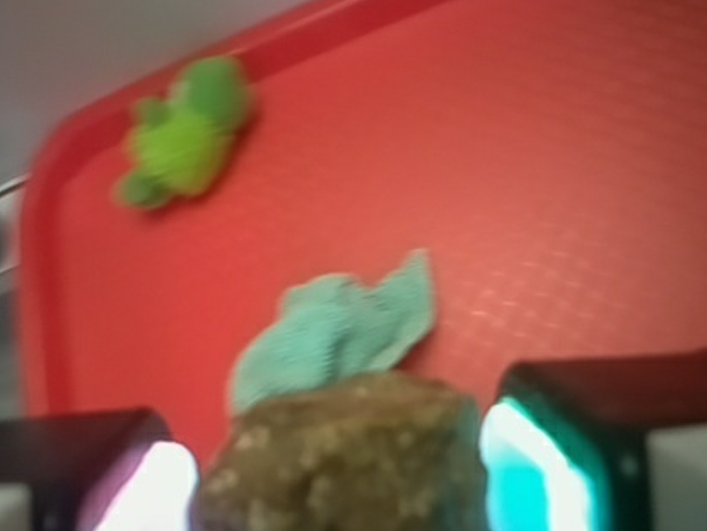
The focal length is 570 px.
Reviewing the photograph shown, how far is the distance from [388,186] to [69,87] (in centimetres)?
17.9

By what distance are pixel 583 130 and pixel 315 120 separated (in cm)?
11.5

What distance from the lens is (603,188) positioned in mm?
216

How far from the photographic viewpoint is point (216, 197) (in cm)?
26.0

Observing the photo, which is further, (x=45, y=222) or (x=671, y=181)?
(x=45, y=222)

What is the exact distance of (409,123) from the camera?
0.800 feet

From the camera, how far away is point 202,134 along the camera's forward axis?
0.248m

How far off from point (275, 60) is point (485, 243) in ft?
0.436

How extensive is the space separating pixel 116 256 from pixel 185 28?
4.55 inches

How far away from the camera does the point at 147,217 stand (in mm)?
268

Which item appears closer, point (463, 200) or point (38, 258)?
point (463, 200)

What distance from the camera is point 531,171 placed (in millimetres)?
225

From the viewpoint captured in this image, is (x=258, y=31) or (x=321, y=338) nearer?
(x=321, y=338)

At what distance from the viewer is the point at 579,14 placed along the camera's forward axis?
0.235 metres

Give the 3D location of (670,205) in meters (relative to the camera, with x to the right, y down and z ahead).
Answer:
(0.118, -0.022, 0.208)

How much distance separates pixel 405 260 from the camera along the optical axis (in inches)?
8.97

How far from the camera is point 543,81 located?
0.762ft

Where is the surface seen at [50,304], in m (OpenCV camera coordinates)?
(-0.148, 0.019, 0.268)

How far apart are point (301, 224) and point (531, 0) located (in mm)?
142

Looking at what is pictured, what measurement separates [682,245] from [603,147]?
0.047 meters

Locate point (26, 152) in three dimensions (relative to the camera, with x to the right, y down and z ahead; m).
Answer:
(-0.193, -0.066, 0.319)
